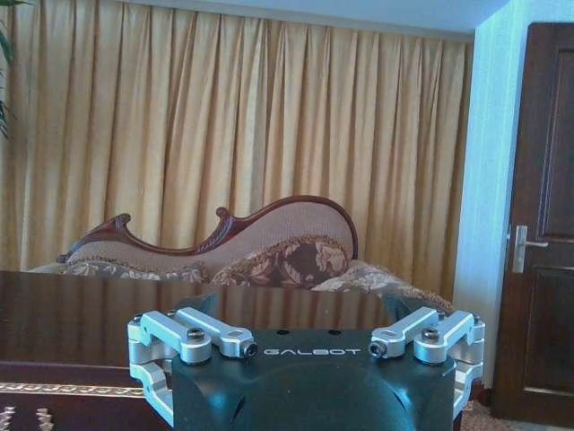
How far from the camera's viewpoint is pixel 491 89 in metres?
2.055

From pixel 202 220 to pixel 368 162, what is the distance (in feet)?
4.279

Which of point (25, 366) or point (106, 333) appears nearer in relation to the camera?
point (25, 366)

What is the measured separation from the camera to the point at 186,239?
2541 mm

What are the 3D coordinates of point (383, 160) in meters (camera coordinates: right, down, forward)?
(0.758, -0.436, 2.653)

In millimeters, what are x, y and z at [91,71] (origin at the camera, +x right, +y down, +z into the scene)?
(-1343, -1029, 2441)

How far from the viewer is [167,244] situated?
2550mm

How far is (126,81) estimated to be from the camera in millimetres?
2474

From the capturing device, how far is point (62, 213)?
8.093 ft

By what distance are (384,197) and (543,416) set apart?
157.8 centimetres

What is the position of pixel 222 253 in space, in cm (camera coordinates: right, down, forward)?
(-34.3, 20.4, 200.1)

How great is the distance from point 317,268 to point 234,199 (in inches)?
40.04

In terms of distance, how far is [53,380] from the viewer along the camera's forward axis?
0.435m

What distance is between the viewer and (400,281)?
1.517 meters

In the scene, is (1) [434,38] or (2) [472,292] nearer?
(2) [472,292]

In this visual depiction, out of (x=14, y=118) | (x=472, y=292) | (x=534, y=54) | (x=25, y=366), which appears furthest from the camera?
(x=14, y=118)

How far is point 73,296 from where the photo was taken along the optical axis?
68.5cm

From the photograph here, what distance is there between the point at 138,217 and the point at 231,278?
114.6 centimetres

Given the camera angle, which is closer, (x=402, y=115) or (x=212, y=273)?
(x=212, y=273)

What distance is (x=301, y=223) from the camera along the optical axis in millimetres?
2016

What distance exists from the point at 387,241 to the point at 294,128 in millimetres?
1111

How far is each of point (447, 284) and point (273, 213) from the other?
5.274 ft

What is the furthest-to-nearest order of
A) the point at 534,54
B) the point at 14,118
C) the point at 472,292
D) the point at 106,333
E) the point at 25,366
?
1. the point at 14,118
2. the point at 472,292
3. the point at 534,54
4. the point at 106,333
5. the point at 25,366
